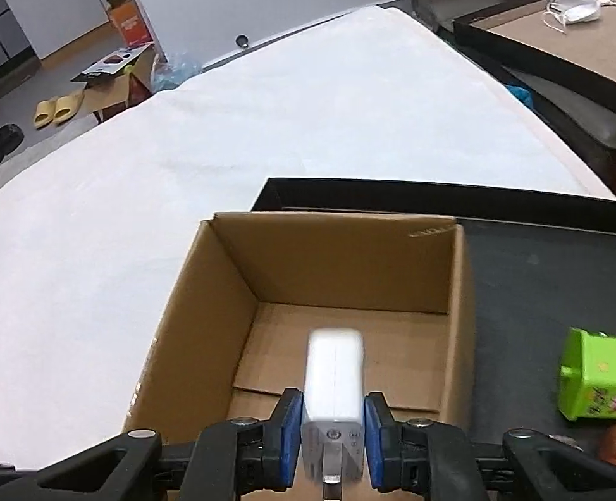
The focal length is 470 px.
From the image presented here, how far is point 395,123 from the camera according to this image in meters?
0.443

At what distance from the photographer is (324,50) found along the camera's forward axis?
0.572m

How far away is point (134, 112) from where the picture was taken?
2.003 ft

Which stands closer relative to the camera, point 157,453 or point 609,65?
point 157,453

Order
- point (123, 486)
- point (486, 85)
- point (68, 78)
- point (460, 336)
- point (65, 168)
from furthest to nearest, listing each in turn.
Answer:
point (68, 78) → point (65, 168) → point (486, 85) → point (460, 336) → point (123, 486)

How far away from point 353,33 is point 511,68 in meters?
0.213

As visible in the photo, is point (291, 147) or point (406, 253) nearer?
point (406, 253)

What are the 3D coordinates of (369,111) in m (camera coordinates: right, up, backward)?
(0.061, 0.143, -0.465)

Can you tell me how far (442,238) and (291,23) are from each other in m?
1.472

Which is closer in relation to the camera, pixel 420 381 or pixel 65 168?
pixel 420 381

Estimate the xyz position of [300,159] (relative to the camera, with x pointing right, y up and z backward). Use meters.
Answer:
(-0.008, 0.087, -0.444)

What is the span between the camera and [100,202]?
499 millimetres

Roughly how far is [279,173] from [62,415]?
290mm

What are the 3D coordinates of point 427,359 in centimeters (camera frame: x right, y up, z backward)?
(7.2, -6.6, -27.3)

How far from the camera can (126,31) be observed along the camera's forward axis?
182.4cm

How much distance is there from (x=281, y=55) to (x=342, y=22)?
0.342 ft

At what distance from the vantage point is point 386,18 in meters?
0.590

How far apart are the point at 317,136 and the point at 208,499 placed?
42.4 centimetres

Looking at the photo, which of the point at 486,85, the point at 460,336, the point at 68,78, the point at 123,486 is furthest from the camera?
the point at 68,78

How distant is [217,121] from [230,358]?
328mm

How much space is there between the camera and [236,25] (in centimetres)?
142.9

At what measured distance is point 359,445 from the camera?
0.383ft

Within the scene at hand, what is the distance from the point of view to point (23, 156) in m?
1.595
